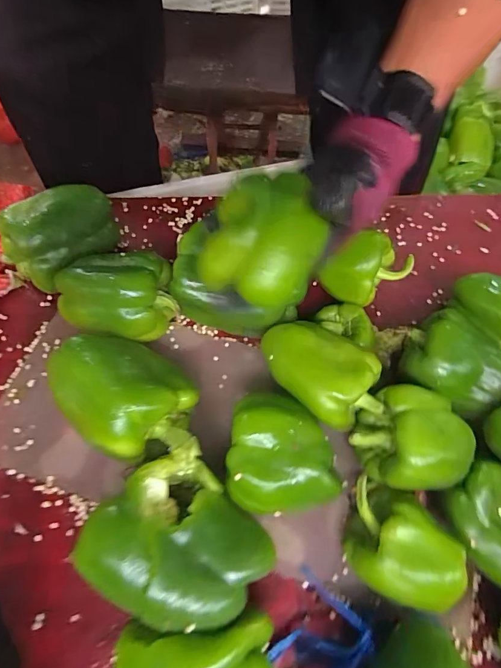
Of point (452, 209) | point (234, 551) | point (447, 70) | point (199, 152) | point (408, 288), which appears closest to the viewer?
point (234, 551)

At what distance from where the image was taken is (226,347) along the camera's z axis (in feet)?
1.25

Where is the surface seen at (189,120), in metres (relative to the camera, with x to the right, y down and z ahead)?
(-0.165, -0.576, 1.002)

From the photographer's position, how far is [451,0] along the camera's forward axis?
0.26m

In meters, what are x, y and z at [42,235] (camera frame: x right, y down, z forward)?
(-0.193, -0.092, 0.344)

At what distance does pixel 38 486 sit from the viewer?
31.9cm

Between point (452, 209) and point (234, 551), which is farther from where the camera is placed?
point (452, 209)

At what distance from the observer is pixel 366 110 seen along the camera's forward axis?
11.08 inches

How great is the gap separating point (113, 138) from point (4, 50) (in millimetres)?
154

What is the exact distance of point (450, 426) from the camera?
282 millimetres

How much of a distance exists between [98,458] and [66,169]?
1.305 feet

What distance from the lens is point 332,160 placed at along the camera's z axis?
29.8 centimetres

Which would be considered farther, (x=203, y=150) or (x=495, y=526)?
(x=203, y=150)

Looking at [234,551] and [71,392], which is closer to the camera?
[234,551]

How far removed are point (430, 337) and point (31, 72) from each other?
0.52 meters

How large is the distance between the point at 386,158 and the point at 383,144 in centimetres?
1.1

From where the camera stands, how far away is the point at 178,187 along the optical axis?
0.55 meters

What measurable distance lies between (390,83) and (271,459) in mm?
294

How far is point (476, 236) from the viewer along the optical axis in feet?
1.50

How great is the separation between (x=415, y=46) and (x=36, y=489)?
463 mm

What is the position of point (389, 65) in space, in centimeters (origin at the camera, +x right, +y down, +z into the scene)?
(10.5, -20.4, 28.3)

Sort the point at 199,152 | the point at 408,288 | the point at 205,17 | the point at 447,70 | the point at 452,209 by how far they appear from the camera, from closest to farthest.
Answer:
the point at 447,70 → the point at 408,288 → the point at 452,209 → the point at 205,17 → the point at 199,152

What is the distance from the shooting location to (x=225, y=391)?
1.183 feet
